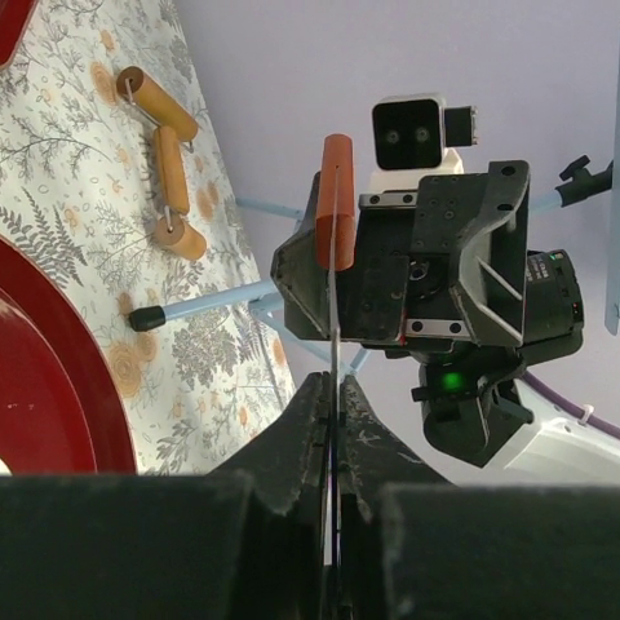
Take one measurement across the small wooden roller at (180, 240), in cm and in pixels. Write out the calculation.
Physical size ~ 5.6 cm
Opposite edges: (158, 219), (199, 257)
Apparent size = sqrt((199 - 158)**2 + (257 - 219)**2) = 56 px
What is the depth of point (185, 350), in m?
0.534
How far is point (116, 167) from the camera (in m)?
0.490
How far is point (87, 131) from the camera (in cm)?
45.8
